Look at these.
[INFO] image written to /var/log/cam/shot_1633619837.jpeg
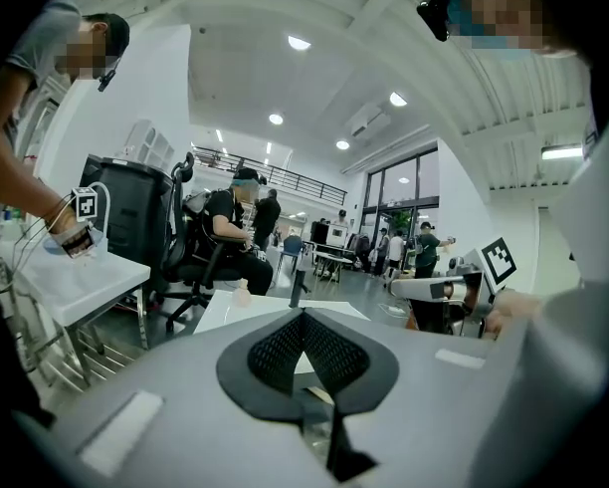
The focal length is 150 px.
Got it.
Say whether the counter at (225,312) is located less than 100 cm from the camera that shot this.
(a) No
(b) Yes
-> b
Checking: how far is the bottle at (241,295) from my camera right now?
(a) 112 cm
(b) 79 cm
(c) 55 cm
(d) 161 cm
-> c
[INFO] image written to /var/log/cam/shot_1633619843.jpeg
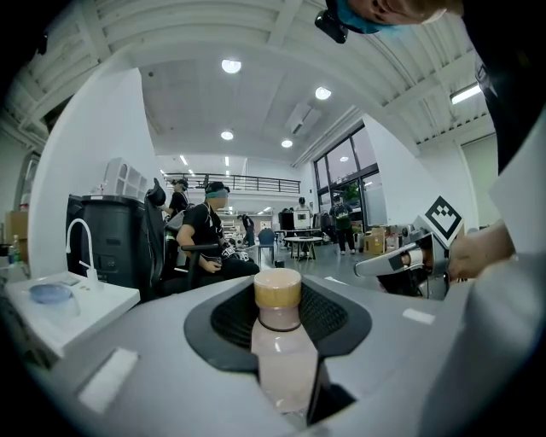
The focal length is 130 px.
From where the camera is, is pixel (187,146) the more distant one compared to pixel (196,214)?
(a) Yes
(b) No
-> a
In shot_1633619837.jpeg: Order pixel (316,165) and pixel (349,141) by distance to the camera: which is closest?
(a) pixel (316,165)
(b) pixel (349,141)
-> b
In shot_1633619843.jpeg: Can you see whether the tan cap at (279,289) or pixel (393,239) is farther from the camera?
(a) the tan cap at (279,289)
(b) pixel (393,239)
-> b
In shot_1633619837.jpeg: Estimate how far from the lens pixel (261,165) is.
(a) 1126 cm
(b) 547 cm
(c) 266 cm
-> b
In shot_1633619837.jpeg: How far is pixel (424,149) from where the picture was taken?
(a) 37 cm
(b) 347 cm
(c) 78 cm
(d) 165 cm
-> b
